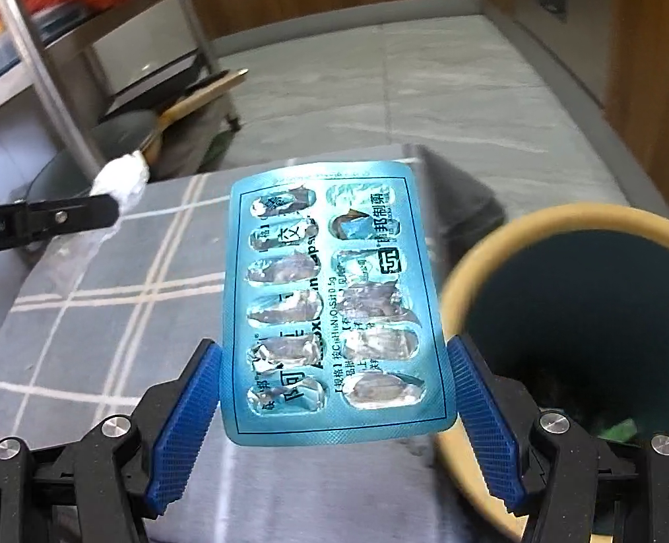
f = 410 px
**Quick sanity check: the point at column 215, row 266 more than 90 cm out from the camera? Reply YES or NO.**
NO

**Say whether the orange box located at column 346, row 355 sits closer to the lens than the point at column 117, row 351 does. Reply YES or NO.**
I don't see the orange box anywhere in the frame.

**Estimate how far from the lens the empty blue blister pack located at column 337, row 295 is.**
Roughly 12.1 cm from the viewpoint.

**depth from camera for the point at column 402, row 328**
I'd estimate 11.7 cm.

